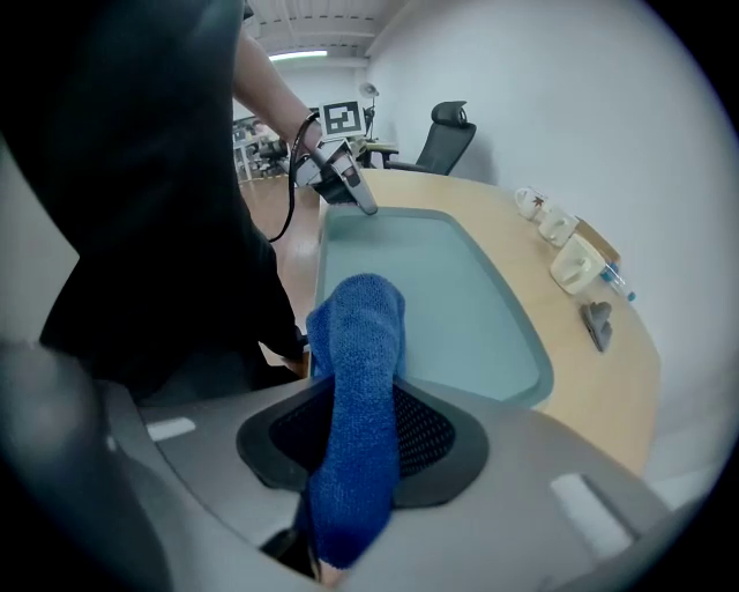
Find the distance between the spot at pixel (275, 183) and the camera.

2.623 m

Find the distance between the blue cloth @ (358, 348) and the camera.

0.098 m

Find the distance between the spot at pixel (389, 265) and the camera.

0.229 m

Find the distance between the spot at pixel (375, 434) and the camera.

0.076 m

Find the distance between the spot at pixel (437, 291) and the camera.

0.206 m

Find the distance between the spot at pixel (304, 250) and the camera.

1.485 m

